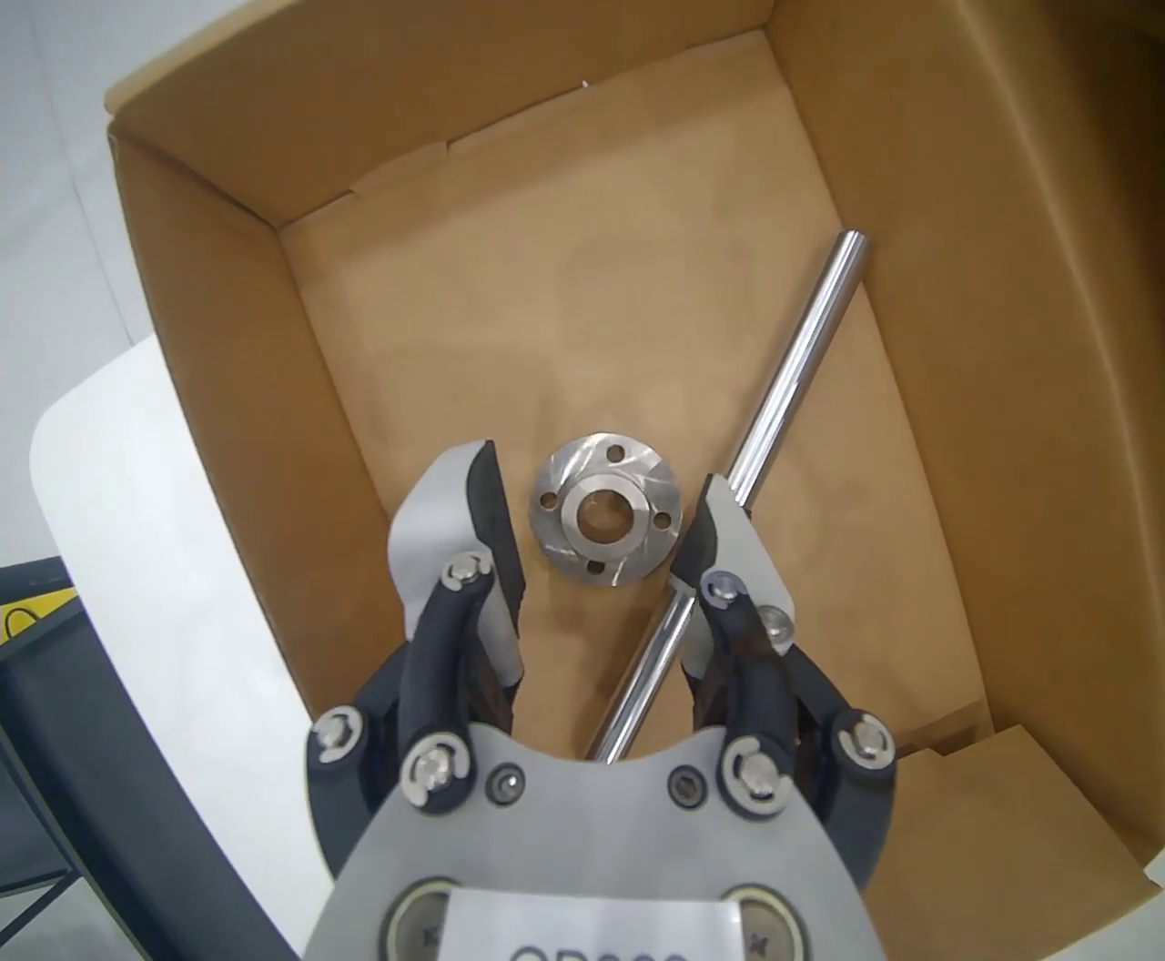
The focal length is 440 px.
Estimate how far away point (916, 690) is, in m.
0.174
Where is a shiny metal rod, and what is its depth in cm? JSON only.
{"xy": [835, 288], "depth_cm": 15.0}
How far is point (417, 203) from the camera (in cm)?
16.4
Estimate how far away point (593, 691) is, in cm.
18.1
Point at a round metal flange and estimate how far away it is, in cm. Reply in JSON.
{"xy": [616, 475], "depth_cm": 15.5}
